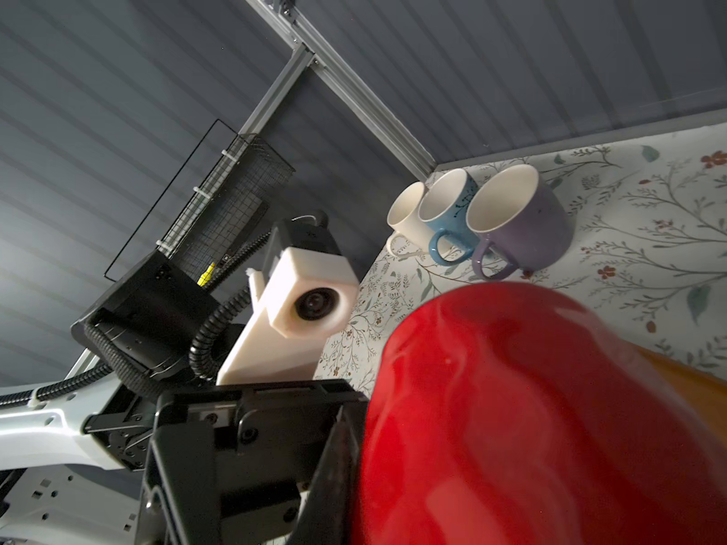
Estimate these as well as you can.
measured depth of point [270, 282]: 0.13 metres
point [47, 33] vs point [462, 333] nearer: Point [462, 333]
camera distance point [159, 182] minus point [432, 312]: 0.52 metres
distance camera to point [401, 87]: 0.60 metres
range point [270, 282] to point [432, 312]: 0.07 metres
sensor-to-point [669, 222] distance: 0.27 metres
